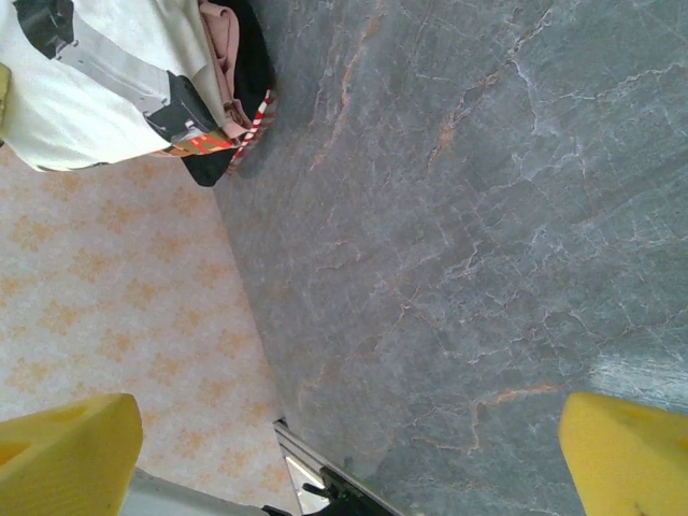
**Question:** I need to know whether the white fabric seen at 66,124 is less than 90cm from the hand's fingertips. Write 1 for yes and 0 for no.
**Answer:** 1

